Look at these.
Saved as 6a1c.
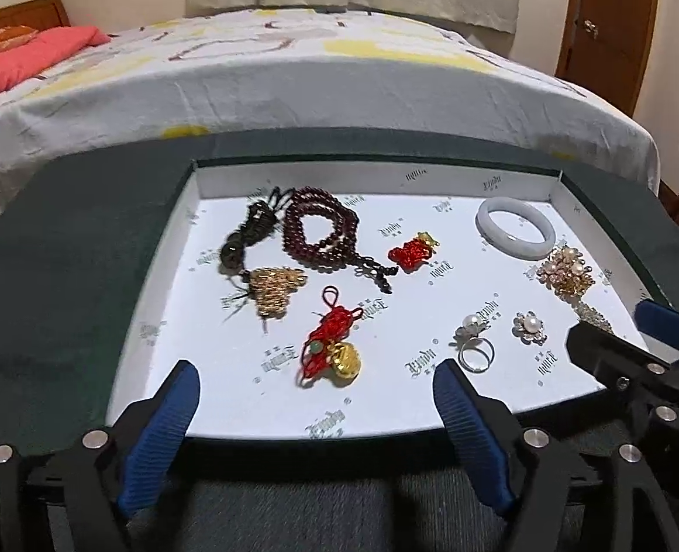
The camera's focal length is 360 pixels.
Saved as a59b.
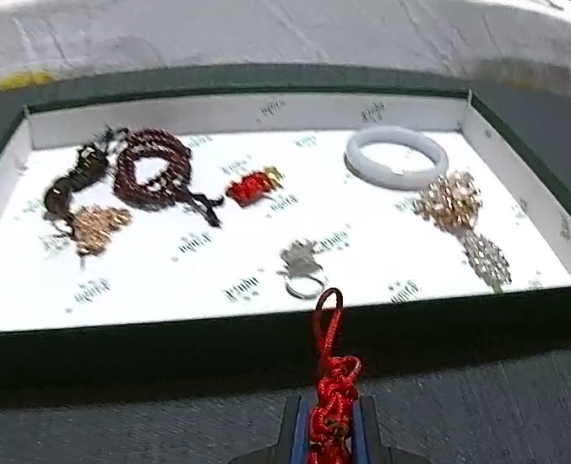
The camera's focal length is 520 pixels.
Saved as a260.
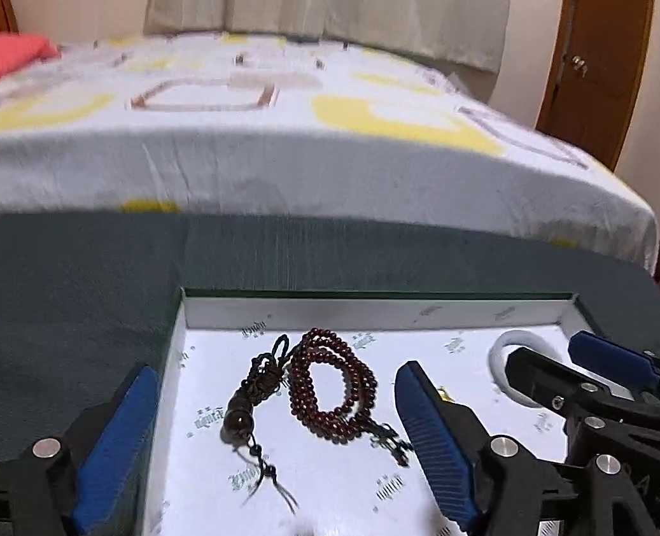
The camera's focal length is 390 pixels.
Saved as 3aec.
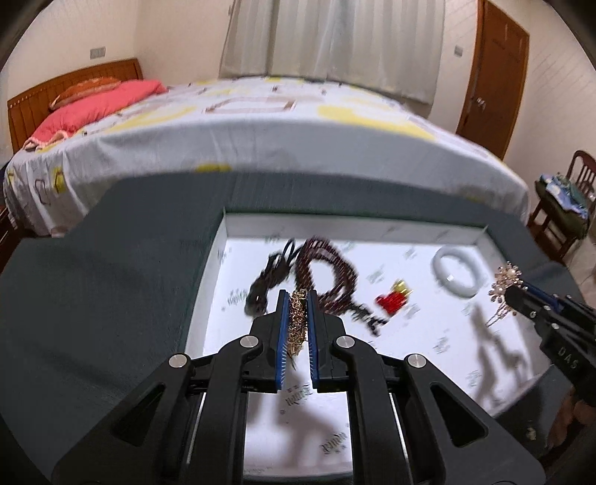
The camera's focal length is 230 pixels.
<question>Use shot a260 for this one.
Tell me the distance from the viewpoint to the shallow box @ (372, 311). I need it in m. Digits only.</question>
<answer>0.27</answer>
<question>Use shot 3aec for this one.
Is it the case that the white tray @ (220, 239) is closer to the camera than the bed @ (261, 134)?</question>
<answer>yes</answer>
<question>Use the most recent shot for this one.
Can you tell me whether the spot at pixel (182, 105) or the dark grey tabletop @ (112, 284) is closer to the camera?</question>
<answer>dark grey tabletop @ (112, 284)</answer>
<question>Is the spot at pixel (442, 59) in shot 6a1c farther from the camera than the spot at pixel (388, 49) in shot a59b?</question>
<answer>no</answer>
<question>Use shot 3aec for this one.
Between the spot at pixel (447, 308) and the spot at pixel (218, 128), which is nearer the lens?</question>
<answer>spot at pixel (447, 308)</answer>
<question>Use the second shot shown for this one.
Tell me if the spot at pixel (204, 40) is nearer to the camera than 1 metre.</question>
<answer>yes</answer>
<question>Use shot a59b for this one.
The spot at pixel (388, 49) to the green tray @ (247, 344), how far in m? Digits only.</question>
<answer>0.44</answer>
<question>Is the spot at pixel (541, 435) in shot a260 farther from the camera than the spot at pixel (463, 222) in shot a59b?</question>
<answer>no</answer>
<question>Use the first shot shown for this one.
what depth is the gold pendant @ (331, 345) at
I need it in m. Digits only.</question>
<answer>0.17</answer>
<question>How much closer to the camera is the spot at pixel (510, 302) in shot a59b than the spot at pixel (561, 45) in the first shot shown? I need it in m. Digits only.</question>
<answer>1.29</answer>
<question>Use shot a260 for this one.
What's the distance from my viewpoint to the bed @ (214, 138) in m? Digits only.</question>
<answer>0.41</answer>
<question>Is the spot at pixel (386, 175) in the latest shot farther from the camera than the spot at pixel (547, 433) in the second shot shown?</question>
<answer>yes</answer>
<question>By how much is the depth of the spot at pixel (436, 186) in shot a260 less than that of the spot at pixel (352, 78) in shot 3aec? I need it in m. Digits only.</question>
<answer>0.87</answer>
